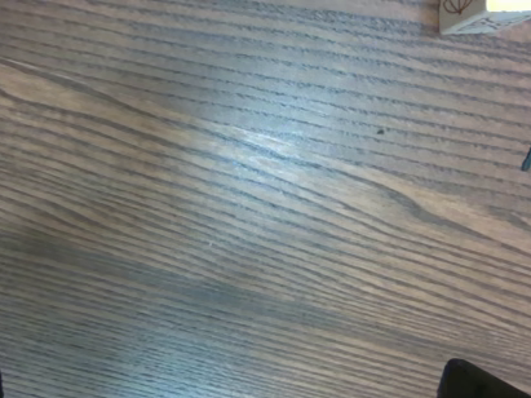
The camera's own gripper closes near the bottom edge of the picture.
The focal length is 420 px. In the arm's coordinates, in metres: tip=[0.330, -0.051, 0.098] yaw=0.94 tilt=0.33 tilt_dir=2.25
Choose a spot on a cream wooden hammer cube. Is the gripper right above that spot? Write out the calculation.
Cream wooden hammer cube: at (486, 20)
Going straight down, the gripper lands at: (191, 273)
Gap right in the image ≈ 0.121 m
Gap up in the image ≈ 0.112 m
Image right, in the arm's axes = (cos(yaw), sin(yaw)) = (cos(0.94), sin(0.94)) = (0.590, 0.808)
Image up, in the arm's axes = (-sin(yaw), cos(yaw)) = (-0.808, 0.590)
Move = gap right * image right + gap up * image up = 0.121 * (0.590, 0.808) + 0.112 * (-0.808, 0.590) = (-0.019, 0.164) m
Target = tip + move = (0.330, -0.051) + (-0.019, 0.164) = (0.311, 0.113) m
Distance to move = sqrt((-0.019)^2 + 0.164^2) = 0.165 m
Lined up (within 0.02 m)? 0.165 >= 0.02, so no
